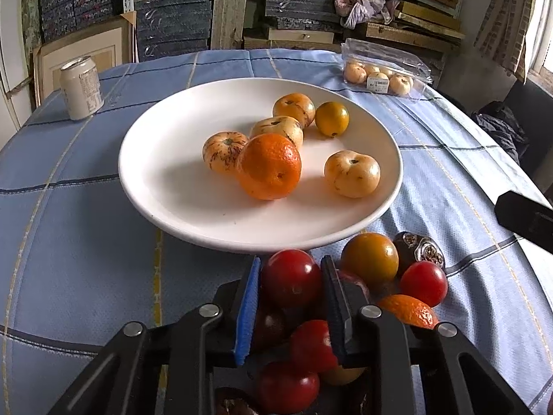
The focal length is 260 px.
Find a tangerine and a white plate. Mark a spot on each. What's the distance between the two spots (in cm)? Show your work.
Tangerine: at (269, 161), depth ≈ 16.9 cm
White plate: at (202, 206), depth ≈ 18.6 cm
Offset across the image ≈ 6.1 cm
Depth offset = 18.6 − 16.9 = 1.7 cm
Straight-line distance = √(offset across the image² + depth offset²) = √(6.1² + 1.7²) = 6.3 cm
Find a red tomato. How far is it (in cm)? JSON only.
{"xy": [286, 388], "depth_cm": 9.5}
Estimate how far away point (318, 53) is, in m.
0.54
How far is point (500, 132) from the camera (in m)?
0.78
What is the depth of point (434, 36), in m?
1.12
